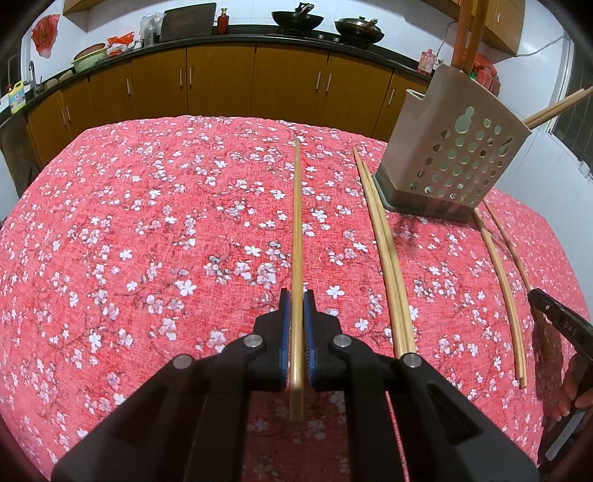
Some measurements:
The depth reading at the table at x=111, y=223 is 0.14 meters.
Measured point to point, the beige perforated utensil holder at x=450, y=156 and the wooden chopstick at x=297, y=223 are 0.15 meters apart.
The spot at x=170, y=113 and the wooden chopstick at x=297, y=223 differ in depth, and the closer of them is the wooden chopstick at x=297, y=223.
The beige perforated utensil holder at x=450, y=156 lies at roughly 0.15 meters from the camera.
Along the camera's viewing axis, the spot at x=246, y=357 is 0.06 meters out.
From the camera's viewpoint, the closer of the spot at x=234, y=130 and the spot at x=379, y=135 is the spot at x=234, y=130.
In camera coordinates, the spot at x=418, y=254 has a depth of 0.17 meters.
